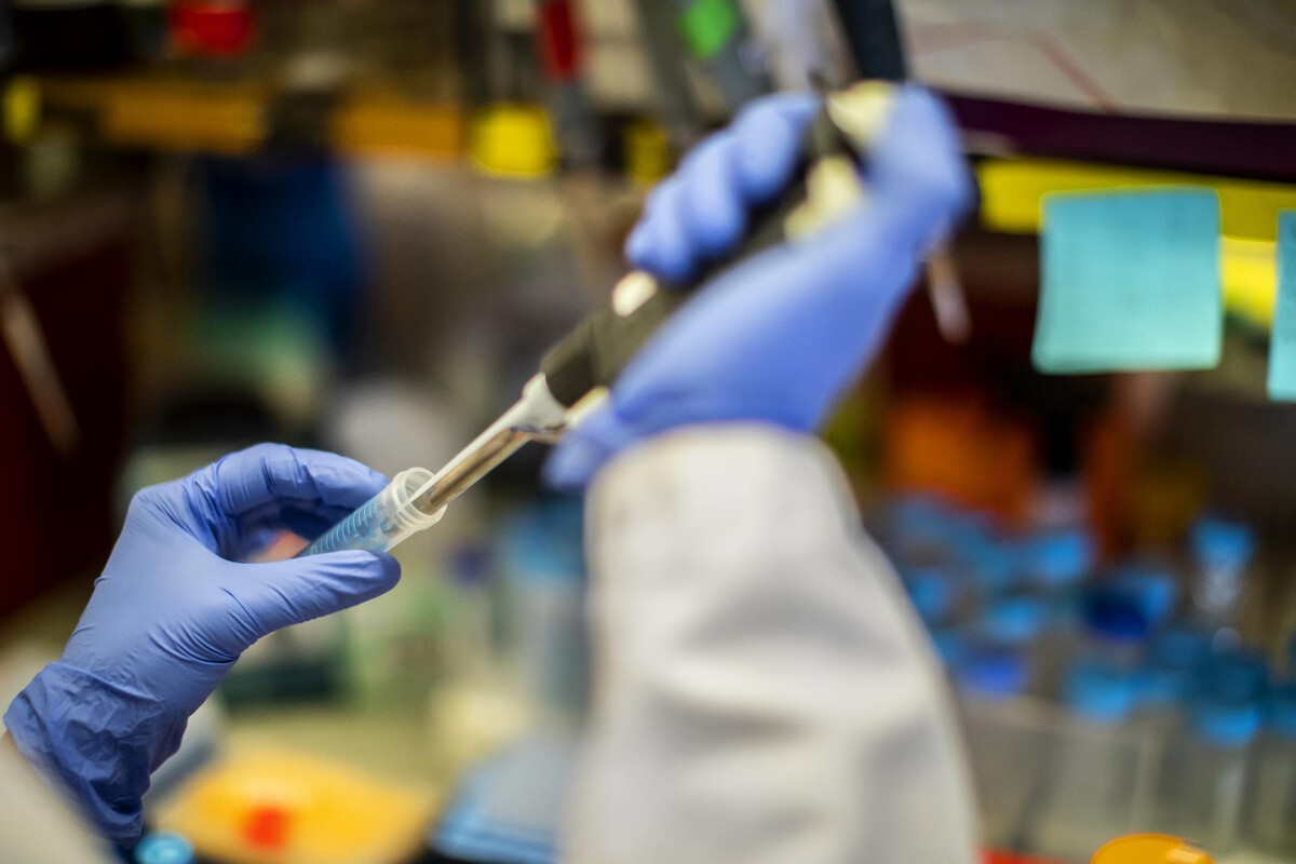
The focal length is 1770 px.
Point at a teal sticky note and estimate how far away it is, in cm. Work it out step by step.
Location: (1129, 281)
Opposite edges: (1038, 368), (1217, 199)
Size in the image = √((1217 − 1038)² + (368 − 199)²) = 246 px
Physical size ≈ 9.9 cm
Depth = focal length × physical size / size in the image = 1770 × 9.9 / 246 = 71.2 cm
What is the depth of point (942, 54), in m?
0.743
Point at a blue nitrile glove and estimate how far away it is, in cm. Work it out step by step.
Location: (782, 289)
Opposite edges: (556, 483), (945, 115)
Size in the image = √((945 − 556)² + (483 − 115)²) = 535 px
Physical size ≈ 16.1 cm
Depth = focal length × physical size / size in the image = 1770 × 16.1 / 535 = 53.3 cm
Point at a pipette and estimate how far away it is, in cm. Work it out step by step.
Location: (629, 331)
Opposite edges: (302, 553), (893, 97)
Size in the image = √((893 − 302)² + (553 − 97)²) = 746 px
Physical size ≈ 24.0 cm
Depth = focal length × physical size / size in the image = 1770 × 24.0 / 746 = 56.9 cm
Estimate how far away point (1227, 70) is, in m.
0.693
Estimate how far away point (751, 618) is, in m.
0.502
